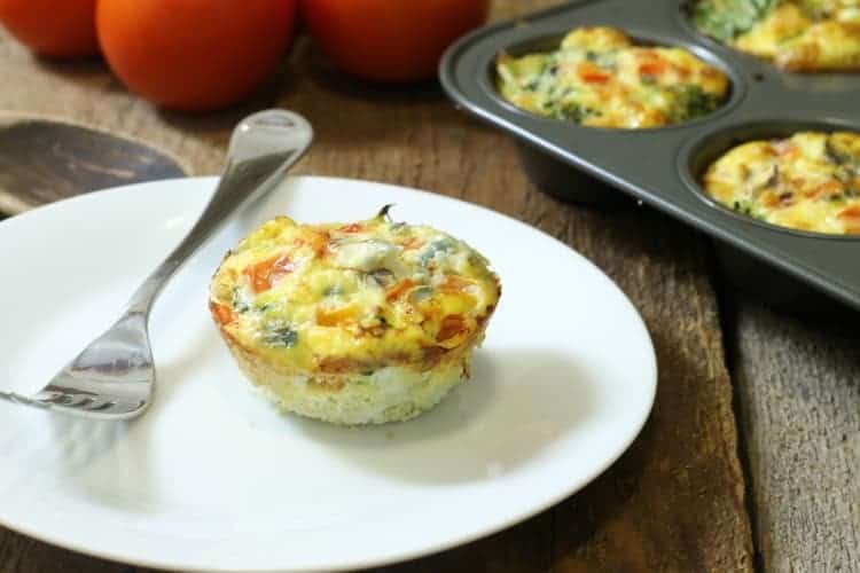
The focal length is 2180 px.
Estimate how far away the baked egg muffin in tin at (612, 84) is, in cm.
69.4
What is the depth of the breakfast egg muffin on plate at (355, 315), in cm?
56.0
